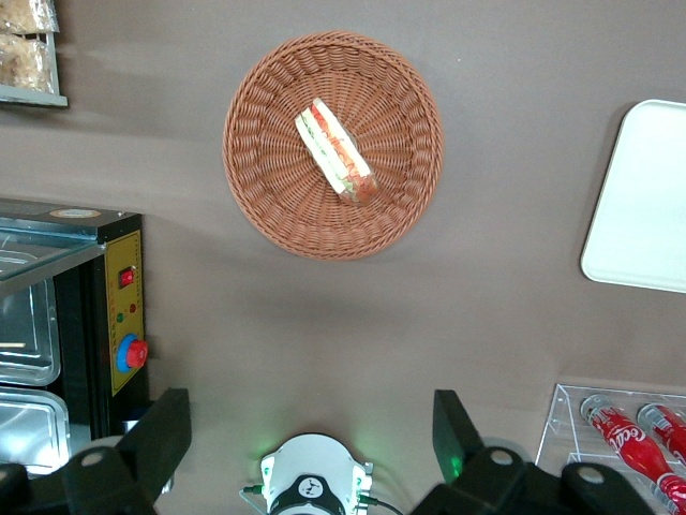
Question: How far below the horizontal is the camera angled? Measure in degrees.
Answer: 74

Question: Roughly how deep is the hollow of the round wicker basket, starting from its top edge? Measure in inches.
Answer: 1.7

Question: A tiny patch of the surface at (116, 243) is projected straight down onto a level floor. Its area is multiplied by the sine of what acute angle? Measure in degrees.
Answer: 1

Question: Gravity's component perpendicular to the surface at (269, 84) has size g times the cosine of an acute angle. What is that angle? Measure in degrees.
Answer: 57

